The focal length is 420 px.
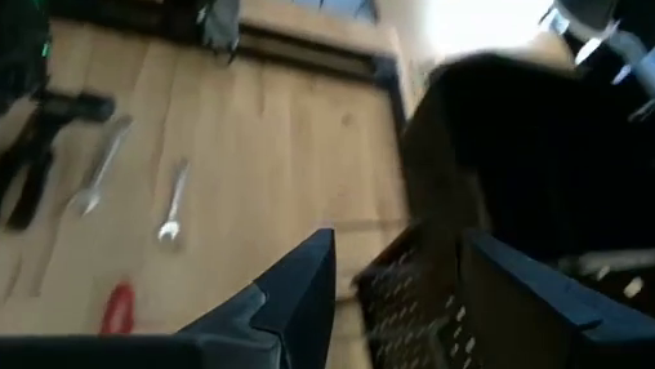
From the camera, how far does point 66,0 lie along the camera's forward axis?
0.604 meters

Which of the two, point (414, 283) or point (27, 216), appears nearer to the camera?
point (414, 283)

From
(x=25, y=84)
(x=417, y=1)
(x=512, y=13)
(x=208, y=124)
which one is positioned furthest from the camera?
(x=512, y=13)

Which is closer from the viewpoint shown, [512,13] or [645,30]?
[512,13]

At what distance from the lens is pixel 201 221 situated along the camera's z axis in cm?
53.3

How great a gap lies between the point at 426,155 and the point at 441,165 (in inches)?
0.56

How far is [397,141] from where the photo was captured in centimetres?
71.8

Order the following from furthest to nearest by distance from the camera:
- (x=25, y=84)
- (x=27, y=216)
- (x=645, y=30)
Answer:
(x=645, y=30) > (x=27, y=216) > (x=25, y=84)

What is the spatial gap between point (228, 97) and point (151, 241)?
0.823 feet

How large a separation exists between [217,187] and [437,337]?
338mm

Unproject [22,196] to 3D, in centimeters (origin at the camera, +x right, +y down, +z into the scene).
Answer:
(-32.9, 1.3, 47.5)

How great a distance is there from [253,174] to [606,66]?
0.459 meters

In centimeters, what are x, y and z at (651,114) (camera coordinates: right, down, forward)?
(15.8, -3.4, 18.9)

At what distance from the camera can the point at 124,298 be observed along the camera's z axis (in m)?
0.451

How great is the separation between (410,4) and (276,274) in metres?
1.152

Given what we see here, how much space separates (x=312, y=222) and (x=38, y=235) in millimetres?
310

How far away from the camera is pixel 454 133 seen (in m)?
0.165

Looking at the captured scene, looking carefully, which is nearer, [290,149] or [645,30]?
[290,149]

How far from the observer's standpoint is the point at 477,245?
3.53 inches

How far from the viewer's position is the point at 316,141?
65.8 cm

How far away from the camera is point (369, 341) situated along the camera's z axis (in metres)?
0.511

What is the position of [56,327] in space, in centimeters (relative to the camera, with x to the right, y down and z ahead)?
(-26.5, 14.0, 43.1)

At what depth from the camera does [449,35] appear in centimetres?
107.1
